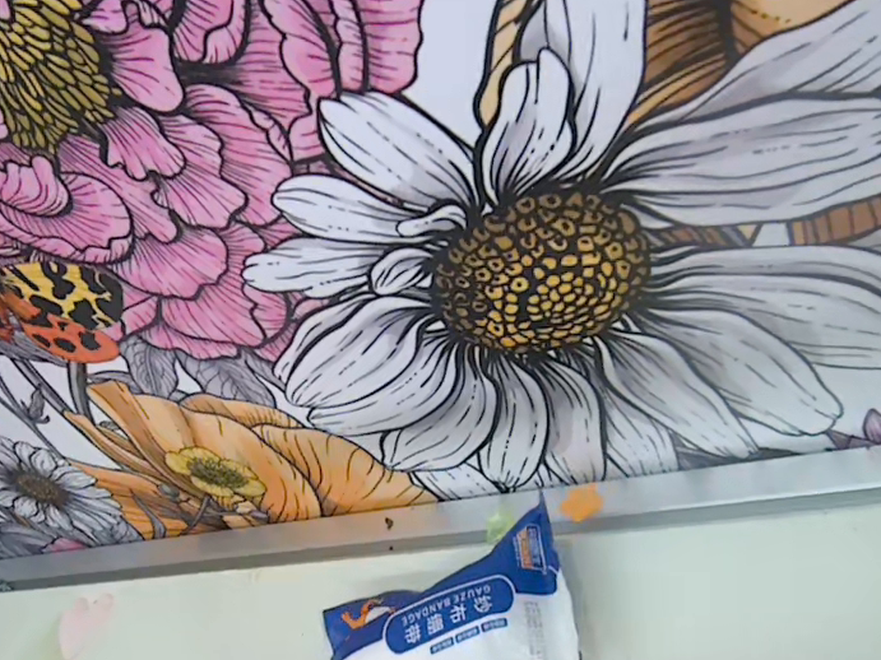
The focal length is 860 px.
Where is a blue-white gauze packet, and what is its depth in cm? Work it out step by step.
Pixel: (434, 650)
Edge pixels: (332, 658), (567, 593)
Apparent size = sqrt((567 - 332)**2 + (658 - 593)**2) = 244 px
Physical size ~ 12.1 cm
Distance from the camera = focal length * physical size / apparent size = 860 * 12.1 / 244 = 42.6 cm
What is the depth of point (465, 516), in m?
0.501
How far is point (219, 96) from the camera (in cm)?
32.1
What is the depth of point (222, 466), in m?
0.544
